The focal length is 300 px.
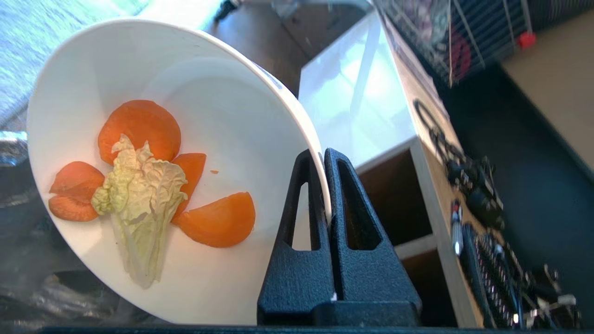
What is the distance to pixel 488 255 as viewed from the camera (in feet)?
1.19

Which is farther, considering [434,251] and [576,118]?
[576,118]

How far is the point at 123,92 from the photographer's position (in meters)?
0.13

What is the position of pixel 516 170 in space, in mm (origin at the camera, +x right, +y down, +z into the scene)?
(525, 1, 718)

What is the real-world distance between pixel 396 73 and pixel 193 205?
500 mm

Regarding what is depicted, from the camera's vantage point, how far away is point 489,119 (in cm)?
81.1

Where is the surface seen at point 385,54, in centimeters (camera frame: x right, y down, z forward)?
(17.7, -23.8, 61.3)

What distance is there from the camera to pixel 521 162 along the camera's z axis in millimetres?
717

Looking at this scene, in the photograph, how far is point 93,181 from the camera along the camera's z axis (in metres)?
0.14

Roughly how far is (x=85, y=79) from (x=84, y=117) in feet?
0.07

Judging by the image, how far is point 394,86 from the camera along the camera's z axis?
1.806 feet

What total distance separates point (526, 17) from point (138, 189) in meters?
0.96

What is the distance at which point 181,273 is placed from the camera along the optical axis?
161mm

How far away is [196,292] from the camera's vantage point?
0.521 ft

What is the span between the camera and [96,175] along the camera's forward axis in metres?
0.14

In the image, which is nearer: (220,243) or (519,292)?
(220,243)

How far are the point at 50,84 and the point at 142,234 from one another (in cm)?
7.7

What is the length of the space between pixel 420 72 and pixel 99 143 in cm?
77.9

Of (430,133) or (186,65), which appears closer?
(186,65)

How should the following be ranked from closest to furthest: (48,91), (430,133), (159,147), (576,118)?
1. (48,91)
2. (159,147)
3. (430,133)
4. (576,118)

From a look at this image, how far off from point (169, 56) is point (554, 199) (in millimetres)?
810

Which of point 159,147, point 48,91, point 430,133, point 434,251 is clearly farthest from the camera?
point 430,133

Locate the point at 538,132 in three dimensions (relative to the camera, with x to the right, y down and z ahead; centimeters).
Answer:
(57.7, -9.1, 71.8)
